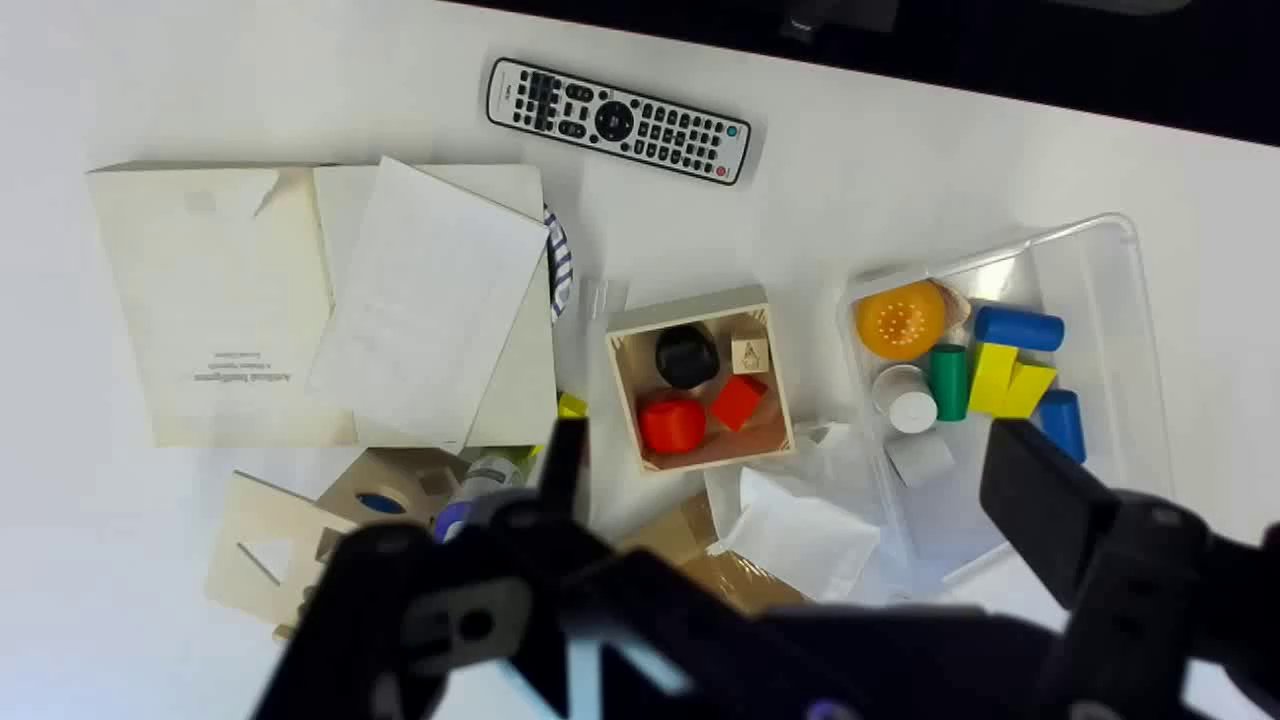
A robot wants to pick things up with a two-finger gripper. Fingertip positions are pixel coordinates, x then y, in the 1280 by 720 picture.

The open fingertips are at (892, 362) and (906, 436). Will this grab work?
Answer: Yes

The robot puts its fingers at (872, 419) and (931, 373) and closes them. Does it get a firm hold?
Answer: Yes

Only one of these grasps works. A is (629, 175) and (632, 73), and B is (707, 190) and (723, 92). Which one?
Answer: A

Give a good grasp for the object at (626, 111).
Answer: [[609, 167], [630, 75]]

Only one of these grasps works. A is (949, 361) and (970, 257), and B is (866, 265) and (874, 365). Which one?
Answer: B

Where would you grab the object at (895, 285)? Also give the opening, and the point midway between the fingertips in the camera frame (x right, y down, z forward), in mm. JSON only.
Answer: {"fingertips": [[894, 362], [903, 258]], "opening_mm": 90, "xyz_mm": [214, -43, 620]}

